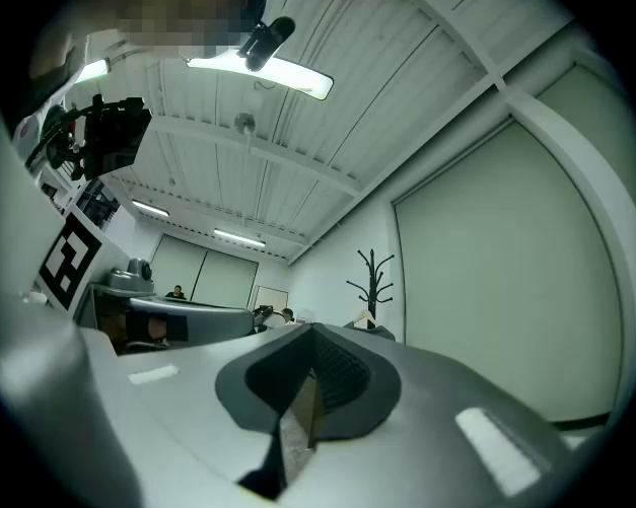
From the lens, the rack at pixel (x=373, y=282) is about 1.087 meters away.
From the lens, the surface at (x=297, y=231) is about 3.465 meters away.
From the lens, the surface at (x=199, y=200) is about 2.684 meters away.
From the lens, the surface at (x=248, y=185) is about 2.241 meters away.
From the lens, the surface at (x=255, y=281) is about 4.756 meters away.
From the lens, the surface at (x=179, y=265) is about 3.886 meters away.
